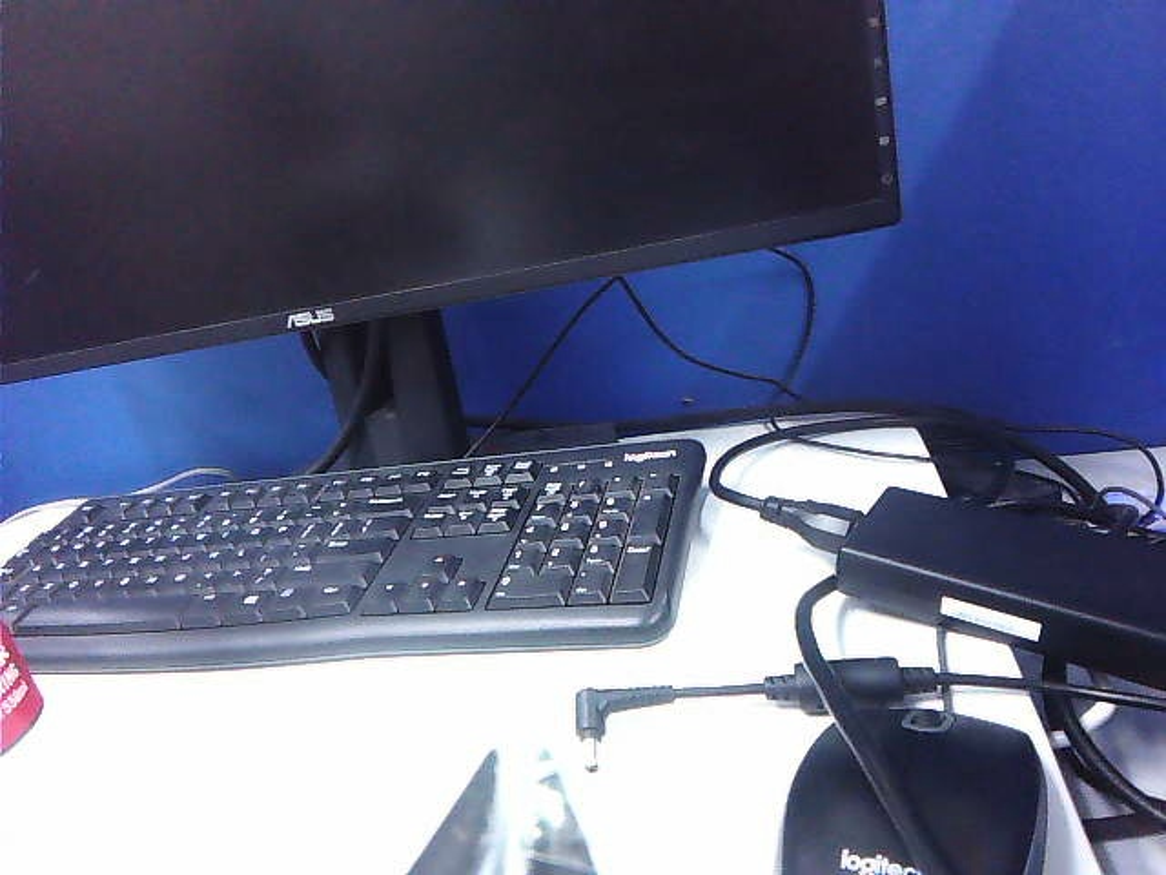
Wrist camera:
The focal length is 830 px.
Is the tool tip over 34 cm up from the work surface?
No
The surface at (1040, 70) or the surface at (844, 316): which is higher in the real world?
surface at (1040, 70)
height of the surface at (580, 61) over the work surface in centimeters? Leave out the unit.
23.2
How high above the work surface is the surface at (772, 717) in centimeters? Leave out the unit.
0.0
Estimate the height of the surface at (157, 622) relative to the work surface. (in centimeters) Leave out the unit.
1.9
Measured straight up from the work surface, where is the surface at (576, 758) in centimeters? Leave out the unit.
0.0
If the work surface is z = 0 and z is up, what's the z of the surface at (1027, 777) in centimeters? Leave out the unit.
3.2
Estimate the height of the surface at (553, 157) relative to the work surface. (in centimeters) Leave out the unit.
19.4
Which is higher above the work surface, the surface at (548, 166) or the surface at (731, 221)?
surface at (548, 166)
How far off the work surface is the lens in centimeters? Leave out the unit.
20.9
